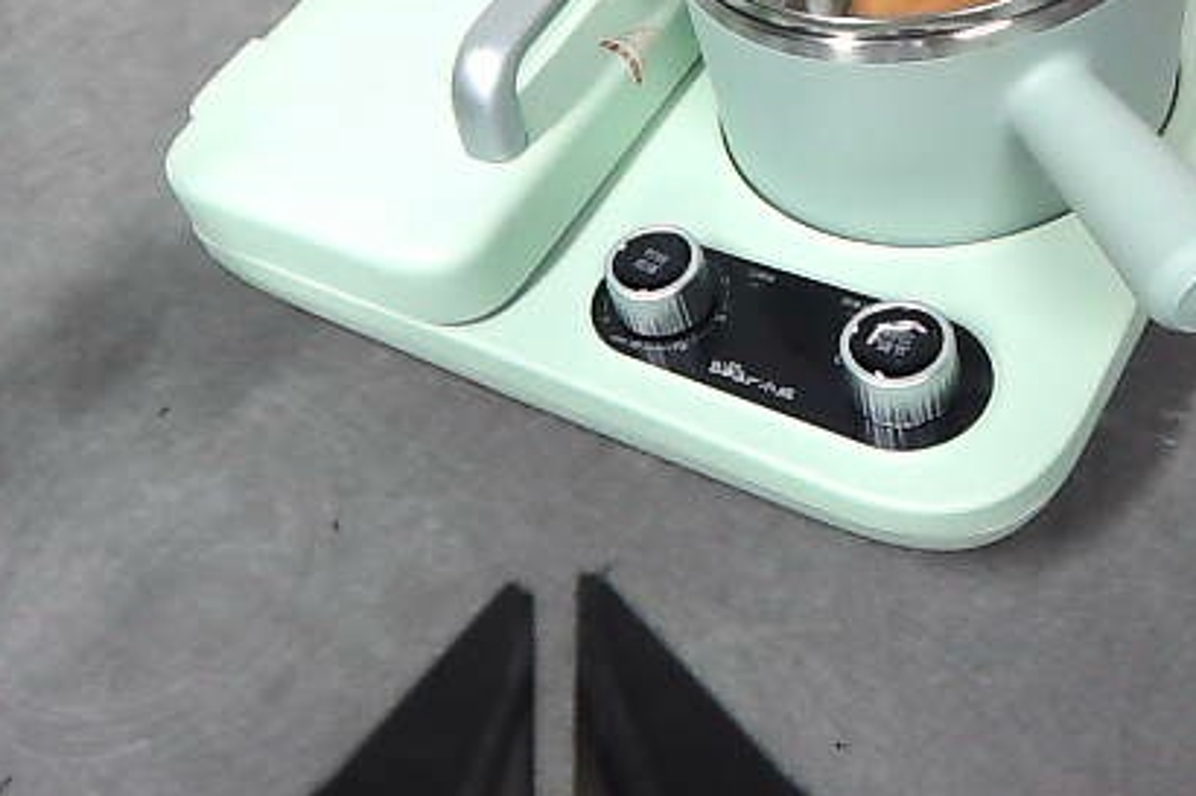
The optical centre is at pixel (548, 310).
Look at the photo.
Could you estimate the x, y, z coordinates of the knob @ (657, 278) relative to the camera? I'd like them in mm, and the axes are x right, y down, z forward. (35, -10, 420)
